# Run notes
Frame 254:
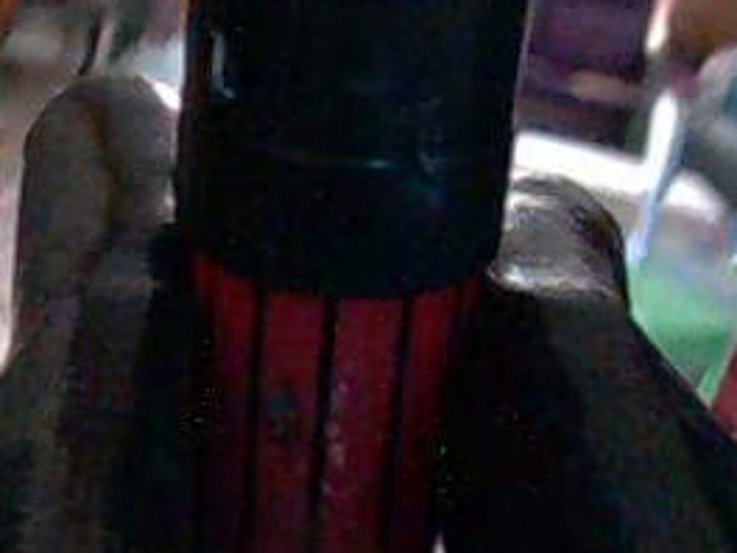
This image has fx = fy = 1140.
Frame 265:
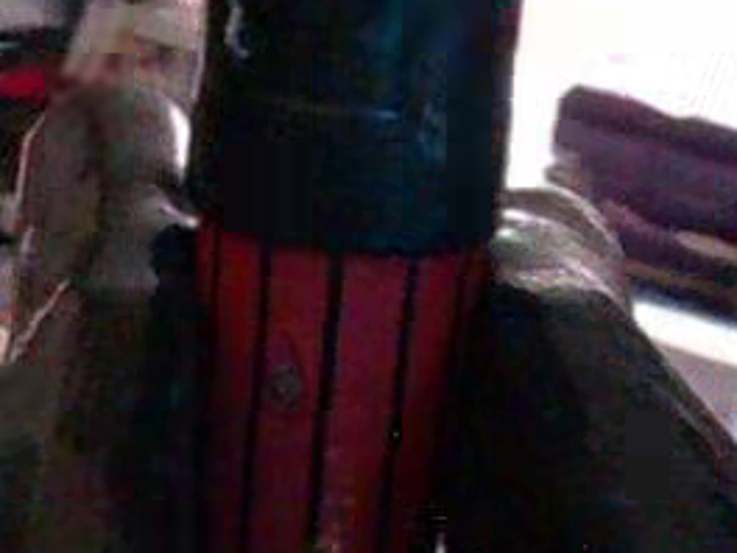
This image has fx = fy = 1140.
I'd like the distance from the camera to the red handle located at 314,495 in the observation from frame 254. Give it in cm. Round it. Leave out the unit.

8

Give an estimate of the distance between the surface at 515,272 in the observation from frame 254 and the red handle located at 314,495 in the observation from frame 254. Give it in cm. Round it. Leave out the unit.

2

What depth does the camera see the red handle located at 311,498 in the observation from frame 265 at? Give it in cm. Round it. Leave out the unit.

8

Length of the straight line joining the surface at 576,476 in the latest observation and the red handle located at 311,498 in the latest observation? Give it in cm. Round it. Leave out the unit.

2

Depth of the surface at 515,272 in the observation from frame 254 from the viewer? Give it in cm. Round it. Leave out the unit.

8

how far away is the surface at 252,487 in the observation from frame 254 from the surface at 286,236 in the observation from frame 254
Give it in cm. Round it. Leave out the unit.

2

